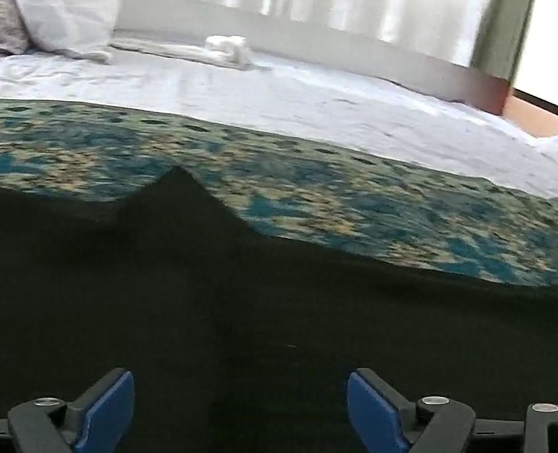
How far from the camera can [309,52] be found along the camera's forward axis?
5.614ft

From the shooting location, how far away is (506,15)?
170.4cm

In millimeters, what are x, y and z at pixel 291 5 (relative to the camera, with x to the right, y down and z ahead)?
(52, -765, 1633)

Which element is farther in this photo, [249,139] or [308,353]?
[249,139]

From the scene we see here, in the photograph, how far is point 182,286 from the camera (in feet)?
0.92

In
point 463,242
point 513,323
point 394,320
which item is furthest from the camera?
point 463,242

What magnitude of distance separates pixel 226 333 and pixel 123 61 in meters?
0.95

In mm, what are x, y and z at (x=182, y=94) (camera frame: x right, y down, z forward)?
(-160, -223, 817)

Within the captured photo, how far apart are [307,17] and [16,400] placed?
5.588 ft

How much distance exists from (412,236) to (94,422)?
0.40 m

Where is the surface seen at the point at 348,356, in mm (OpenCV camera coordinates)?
(38, 69, 263)

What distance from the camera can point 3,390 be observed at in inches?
6.96

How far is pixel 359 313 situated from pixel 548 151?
1046mm

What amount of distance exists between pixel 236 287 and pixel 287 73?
1.17 m

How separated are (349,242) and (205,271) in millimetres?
151

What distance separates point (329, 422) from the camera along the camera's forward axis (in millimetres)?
216

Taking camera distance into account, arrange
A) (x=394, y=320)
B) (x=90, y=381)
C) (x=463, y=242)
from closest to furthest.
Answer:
(x=90, y=381) < (x=394, y=320) < (x=463, y=242)

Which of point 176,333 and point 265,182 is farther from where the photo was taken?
point 265,182

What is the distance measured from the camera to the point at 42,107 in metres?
0.57

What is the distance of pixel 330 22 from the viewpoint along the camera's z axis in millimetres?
1687

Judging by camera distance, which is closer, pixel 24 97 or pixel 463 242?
pixel 463 242

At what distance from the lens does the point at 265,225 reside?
15.84 inches

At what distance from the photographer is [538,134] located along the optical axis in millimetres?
1542
